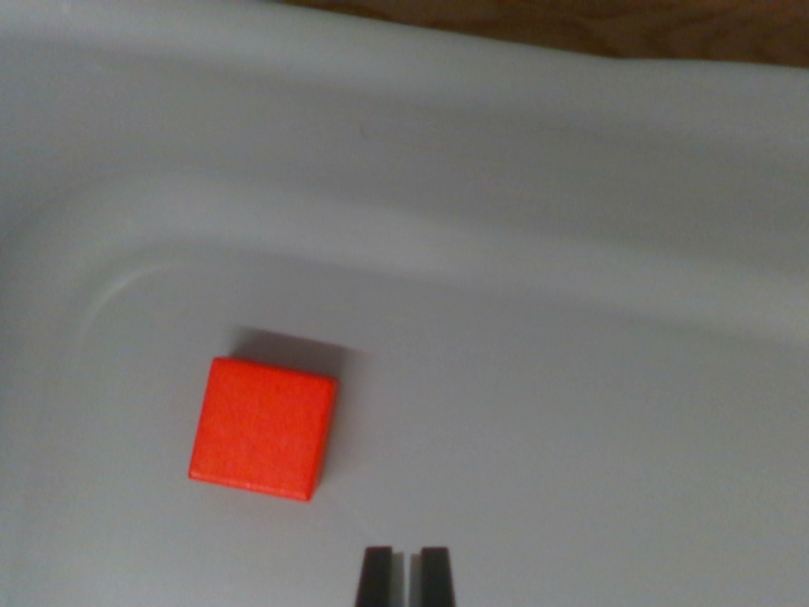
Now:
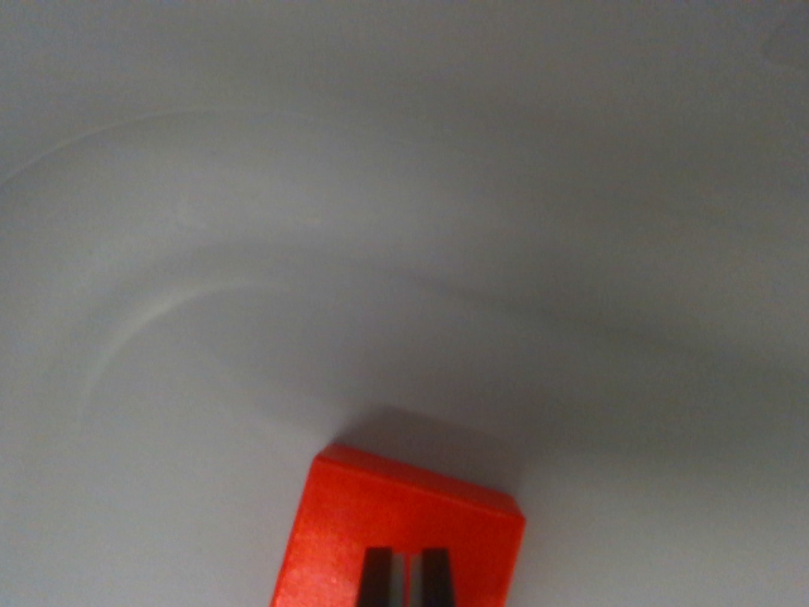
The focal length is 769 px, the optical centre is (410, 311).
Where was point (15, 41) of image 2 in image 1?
[22, 132]
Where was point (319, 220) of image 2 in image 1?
[211, 226]
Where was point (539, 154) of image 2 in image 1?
[337, 178]
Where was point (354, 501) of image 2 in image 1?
[237, 381]
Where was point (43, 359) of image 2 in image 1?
[53, 320]
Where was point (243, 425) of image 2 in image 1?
[176, 350]
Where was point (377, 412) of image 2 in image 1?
[255, 337]
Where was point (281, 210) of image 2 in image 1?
[188, 221]
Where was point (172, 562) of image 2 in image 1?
[140, 434]
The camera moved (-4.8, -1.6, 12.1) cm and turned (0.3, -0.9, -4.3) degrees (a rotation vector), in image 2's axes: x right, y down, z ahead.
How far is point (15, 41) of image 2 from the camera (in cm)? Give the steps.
Same point in image 1: (22, 132)
Lens distortion: small
Without the rotation = (22, 132) rotated by (-0.3, 0.9, 4.3) degrees = (52, 110)
Disparity in y = 110 - 41 = 69 px
Pixels from centre = 110 - 311 = -201 px
Depth = (focal length · move down - pixels from centre · move ahead) / disparity = (769 · (-1.6) - (-201) · 12.1) / 69 = (-1230.4 - (-2432.1)) / 69 = 1201.7 / 69 = 17.4 cm
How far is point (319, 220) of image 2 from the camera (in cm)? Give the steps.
Same point in image 1: (211, 226)
Lens distortion: small
Without the rotation = (211, 226) rotated by (-0.3, 0.9, 4.3) degrees = (231, 216)
Disparity in x = 231 - 319 = -88 px
Pixels from centre = 231 - 410 = -179 px
Depth = (focal length · move right - pixels from centre · move ahead) / disparity = (769 · (-4.8) - (-179) · 12.1) / (-88) = (-3691.2 - (-2165.9)) / (-88) = -1525.3 / (-88) = 17.3 cm
